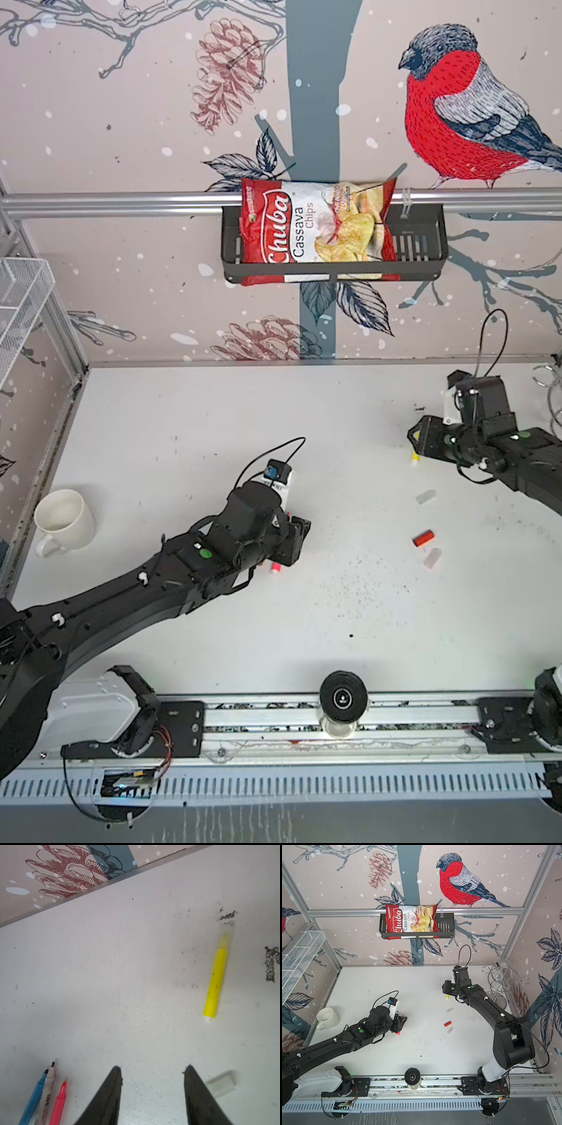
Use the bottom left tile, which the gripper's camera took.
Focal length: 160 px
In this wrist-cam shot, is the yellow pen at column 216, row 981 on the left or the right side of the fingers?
Right

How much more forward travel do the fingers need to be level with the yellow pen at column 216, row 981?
About 13.7 centimetres

